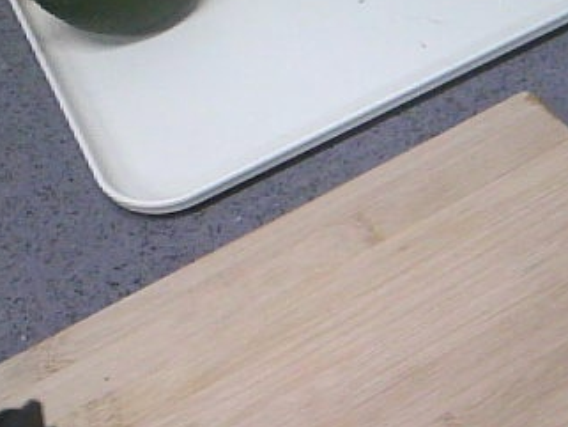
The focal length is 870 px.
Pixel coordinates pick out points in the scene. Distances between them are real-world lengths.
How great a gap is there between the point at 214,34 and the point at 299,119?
81mm

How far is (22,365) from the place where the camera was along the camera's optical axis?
33.7 centimetres

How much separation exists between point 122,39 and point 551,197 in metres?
0.244

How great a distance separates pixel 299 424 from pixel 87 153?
0.171 metres

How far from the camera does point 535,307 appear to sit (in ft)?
1.035

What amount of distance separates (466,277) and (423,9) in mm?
171

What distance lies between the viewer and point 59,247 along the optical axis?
0.392 metres

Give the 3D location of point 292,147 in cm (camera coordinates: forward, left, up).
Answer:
(38.7, -0.4, 2.9)

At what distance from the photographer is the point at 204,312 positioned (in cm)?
33.9

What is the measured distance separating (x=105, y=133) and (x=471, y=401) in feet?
0.741

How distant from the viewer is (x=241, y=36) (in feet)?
1.495

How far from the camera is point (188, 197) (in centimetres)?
37.8

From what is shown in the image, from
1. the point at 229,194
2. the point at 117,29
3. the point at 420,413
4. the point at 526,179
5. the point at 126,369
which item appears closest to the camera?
the point at 420,413

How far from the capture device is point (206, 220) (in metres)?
0.387

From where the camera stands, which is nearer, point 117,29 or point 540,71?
point 540,71

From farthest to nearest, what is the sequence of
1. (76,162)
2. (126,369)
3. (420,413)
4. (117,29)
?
(117,29)
(76,162)
(126,369)
(420,413)

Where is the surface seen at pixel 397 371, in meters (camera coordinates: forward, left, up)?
(0.309, -0.041, -0.057)

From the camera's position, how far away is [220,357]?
1.068 ft

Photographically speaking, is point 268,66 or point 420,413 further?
point 268,66

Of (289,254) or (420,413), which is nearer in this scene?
(420,413)

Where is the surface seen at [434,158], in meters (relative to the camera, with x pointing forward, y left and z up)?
(0.367, -0.064, 0.023)

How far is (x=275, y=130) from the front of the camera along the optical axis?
1.343 ft

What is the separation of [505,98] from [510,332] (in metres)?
0.135
